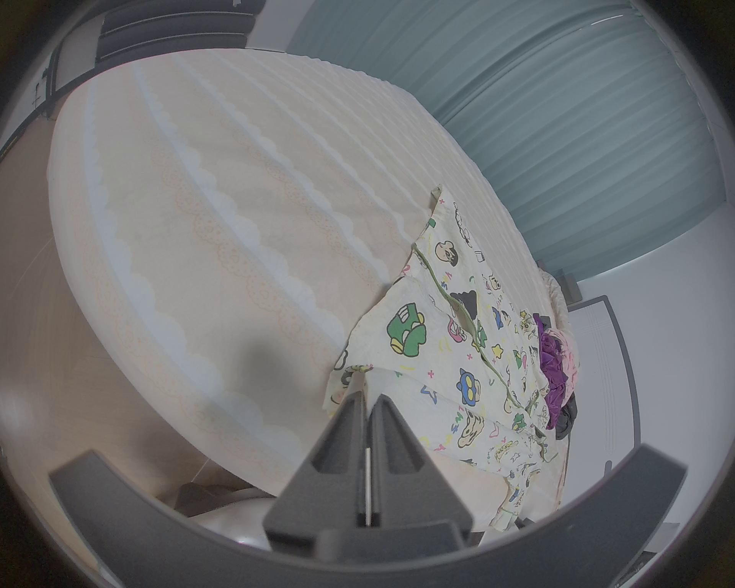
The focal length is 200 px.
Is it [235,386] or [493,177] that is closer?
[235,386]

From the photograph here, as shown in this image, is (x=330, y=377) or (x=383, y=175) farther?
(x=383, y=175)

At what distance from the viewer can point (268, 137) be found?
0.158 metres

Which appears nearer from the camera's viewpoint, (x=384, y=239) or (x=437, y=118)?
(x=384, y=239)

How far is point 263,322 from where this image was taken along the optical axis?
0.365 ft

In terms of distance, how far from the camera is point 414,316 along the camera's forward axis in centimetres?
16.9

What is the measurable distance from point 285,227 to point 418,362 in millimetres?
152

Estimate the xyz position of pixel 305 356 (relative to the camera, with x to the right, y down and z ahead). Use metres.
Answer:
(-0.039, 0.039, 0.120)

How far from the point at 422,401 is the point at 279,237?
0.148 m

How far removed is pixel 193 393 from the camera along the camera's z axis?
78 mm

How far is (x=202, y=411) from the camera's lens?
0.256ft

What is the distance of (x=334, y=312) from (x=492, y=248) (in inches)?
19.33

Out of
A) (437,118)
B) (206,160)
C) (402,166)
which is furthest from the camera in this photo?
(437,118)

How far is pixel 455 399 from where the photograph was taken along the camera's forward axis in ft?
0.575

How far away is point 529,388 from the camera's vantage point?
0.332 m

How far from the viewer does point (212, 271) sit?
10.1 cm

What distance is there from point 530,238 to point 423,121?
1.255m

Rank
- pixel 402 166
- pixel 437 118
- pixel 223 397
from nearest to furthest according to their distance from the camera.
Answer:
pixel 223 397 < pixel 402 166 < pixel 437 118

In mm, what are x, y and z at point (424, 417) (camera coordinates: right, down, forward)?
(37, 80, 113)

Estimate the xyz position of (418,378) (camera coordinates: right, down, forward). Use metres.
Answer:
(0.043, 0.070, 0.156)

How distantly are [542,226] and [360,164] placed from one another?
5.441 ft

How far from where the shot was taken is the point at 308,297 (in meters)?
0.134

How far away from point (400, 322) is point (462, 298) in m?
0.125
